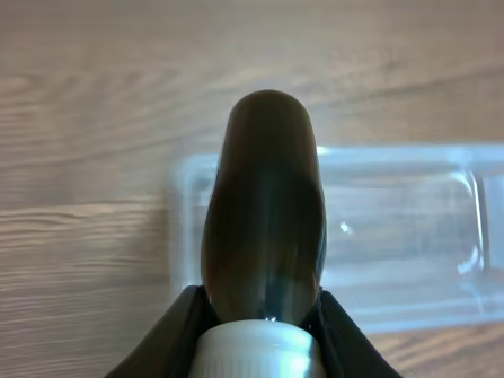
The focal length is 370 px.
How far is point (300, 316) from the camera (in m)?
0.082
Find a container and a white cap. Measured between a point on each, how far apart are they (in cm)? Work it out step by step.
Container: at (459, 252), depth ≈ 38.1 cm
White cap: at (248, 349), depth ≈ 6.9 cm
Gap in the image plane ≈ 22.0 cm
Depth gap = 38.1 - 6.9 = 31.2 cm
Total distance = √(gap in the image plane² + depth gap²) = √(22.0² + 31.2²) = 38.2 cm
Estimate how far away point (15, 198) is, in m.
0.328
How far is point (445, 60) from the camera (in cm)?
39.9
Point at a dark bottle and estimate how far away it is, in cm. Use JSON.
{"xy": [263, 237], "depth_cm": 9.0}
